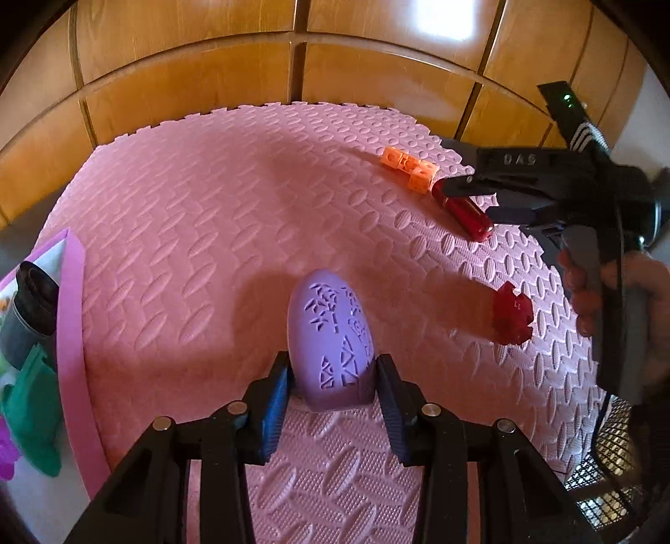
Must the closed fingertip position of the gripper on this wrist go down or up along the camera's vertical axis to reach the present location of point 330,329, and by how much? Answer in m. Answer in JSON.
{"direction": "up", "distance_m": 0.019}

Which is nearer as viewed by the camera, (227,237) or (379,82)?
(227,237)

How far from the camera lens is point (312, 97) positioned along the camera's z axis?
35.2cm

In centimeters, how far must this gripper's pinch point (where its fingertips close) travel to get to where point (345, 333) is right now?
2.8

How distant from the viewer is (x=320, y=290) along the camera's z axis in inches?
4.65

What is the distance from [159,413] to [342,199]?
0.203m

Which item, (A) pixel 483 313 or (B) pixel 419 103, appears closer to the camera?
(A) pixel 483 313

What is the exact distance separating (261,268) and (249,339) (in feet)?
0.159

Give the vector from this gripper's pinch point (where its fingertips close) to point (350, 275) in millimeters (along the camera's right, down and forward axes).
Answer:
(11, -45, 35)

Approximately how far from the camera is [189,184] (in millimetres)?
199

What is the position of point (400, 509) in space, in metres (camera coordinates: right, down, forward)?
(0.034, 0.108, 0.091)

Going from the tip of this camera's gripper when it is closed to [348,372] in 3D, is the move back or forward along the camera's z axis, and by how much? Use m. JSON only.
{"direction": "back", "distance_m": 0.027}

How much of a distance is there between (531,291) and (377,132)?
11.13 inches

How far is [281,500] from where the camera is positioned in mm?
89

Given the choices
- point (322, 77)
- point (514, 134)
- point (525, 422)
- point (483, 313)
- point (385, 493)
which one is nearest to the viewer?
point (385, 493)

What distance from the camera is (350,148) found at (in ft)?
0.870

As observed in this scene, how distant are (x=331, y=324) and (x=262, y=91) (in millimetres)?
419

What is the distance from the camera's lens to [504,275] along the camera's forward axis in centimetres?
19.0

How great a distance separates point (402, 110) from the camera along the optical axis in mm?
407

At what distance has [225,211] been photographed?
18.4 cm

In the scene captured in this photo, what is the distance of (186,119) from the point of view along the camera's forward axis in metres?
0.290

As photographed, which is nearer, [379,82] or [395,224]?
[395,224]

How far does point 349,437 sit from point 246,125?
35.9cm

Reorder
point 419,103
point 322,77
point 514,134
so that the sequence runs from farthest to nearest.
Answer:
point 514,134, point 419,103, point 322,77

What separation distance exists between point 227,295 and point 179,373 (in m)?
0.055

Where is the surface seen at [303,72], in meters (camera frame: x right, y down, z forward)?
(-0.049, -0.363, 0.308)

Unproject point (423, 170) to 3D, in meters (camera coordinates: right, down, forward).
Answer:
(0.090, -0.121, 0.224)
